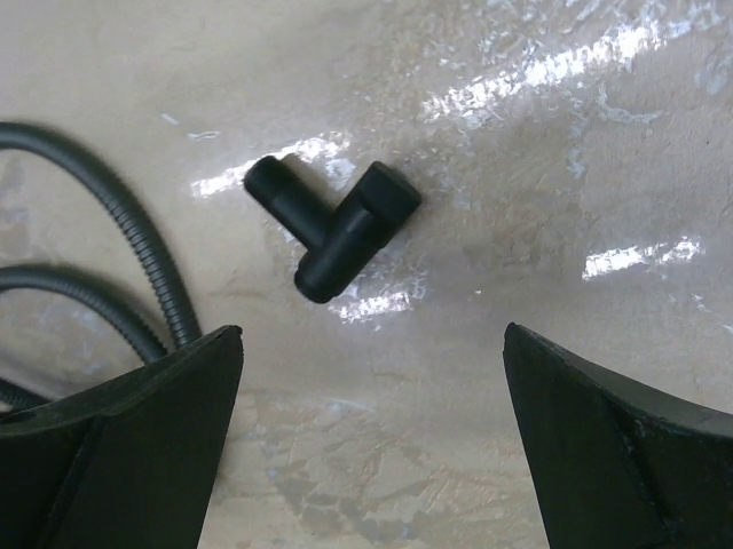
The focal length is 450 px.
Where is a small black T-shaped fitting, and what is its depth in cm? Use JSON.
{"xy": [341, 239], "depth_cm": 18.0}
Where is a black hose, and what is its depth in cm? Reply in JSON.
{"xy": [41, 142], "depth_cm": 22.5}
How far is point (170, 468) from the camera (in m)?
0.098
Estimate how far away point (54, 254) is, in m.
0.261
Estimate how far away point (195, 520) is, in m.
0.111
